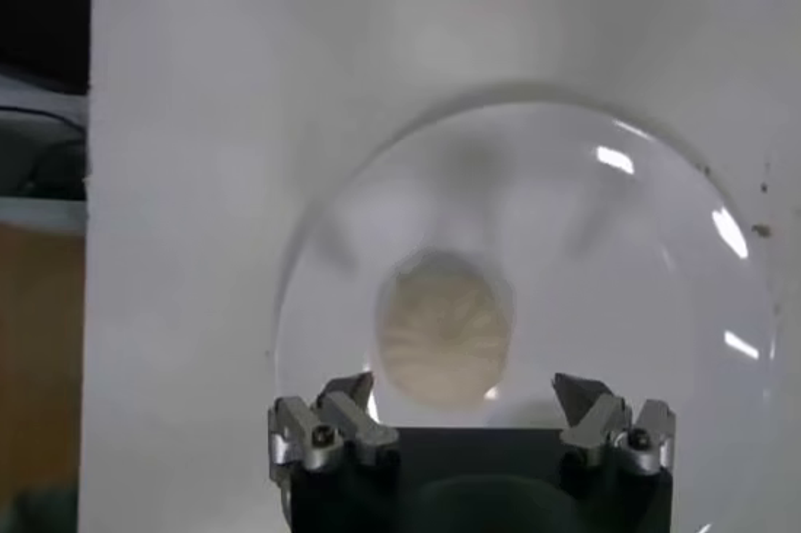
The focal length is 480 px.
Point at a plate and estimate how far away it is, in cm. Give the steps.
Position in the image: (535, 188)
Edges: (320, 209), (775, 371)
Apparent span = sqrt((775 - 320)**2 + (371 - 209)**2) = 483 px
Actual span ~ 31.6 cm
Depth = focal length * actual span / apparent span = 480 * 31.6 / 483 = 31.4 cm
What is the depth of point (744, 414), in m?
0.315
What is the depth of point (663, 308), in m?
0.315
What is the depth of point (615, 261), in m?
0.312
